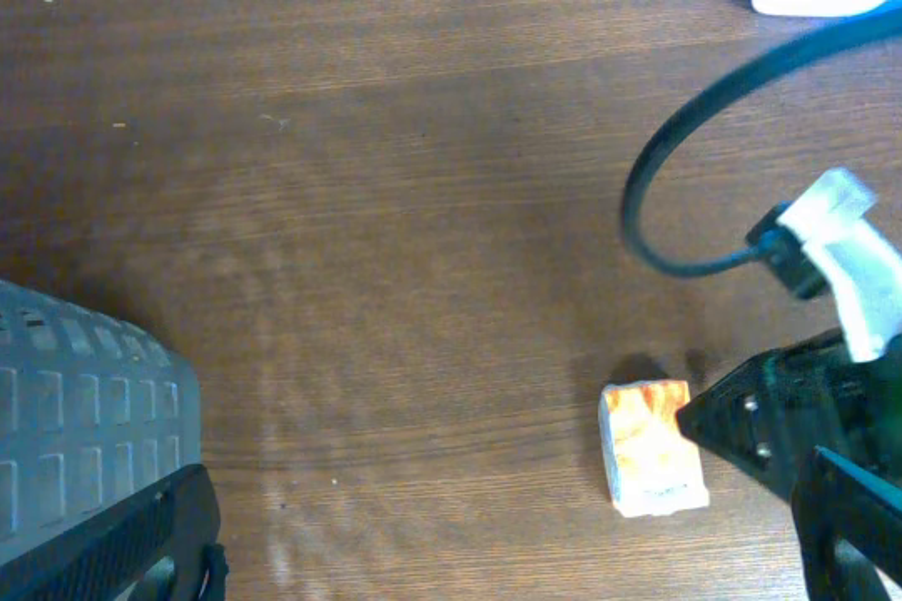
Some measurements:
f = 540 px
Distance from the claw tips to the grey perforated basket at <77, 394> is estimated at 235 mm.
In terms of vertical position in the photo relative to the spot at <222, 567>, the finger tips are further up.
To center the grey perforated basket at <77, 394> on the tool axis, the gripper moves 185 mm to the left and 71 mm down.
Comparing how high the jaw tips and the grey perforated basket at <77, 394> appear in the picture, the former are lower.
